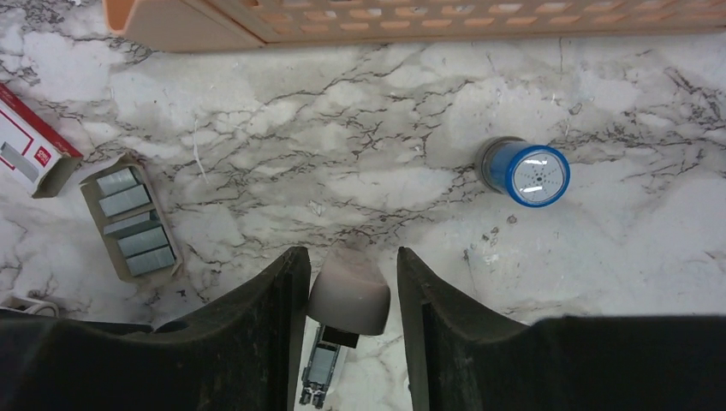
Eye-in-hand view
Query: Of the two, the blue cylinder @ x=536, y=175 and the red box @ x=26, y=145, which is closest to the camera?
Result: the blue cylinder
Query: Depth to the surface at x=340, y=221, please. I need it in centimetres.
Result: around 23.6 centimetres
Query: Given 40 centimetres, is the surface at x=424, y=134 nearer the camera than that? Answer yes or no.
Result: yes
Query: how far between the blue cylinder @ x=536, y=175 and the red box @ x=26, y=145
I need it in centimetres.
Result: around 29.1 centimetres
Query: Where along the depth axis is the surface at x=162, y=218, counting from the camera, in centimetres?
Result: around 23.9 centimetres
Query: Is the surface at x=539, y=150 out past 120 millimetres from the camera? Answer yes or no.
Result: yes
